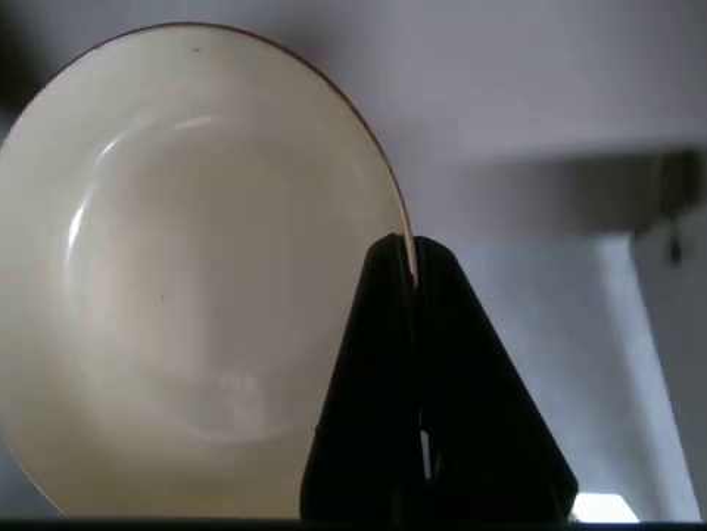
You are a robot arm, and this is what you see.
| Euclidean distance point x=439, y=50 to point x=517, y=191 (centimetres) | 32.2 |
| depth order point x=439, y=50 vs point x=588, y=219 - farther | point x=588, y=219 |
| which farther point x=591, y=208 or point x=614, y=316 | point x=614, y=316 |
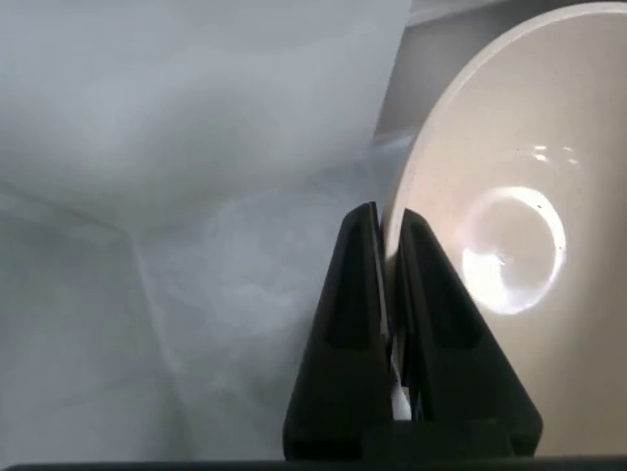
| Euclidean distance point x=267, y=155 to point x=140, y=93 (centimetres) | 23.4 |
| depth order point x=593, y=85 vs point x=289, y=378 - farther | point x=289, y=378 |
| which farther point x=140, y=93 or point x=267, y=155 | point x=267, y=155 |
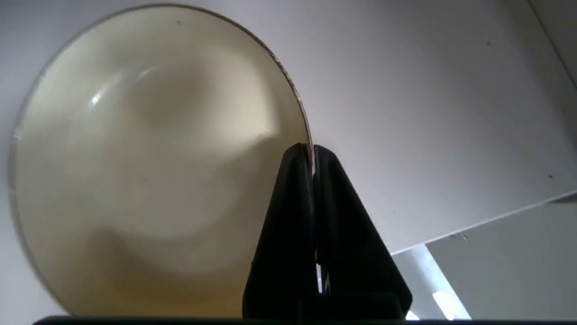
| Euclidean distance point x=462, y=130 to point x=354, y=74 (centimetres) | 6.6 |
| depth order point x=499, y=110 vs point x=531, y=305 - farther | point x=531, y=305 |
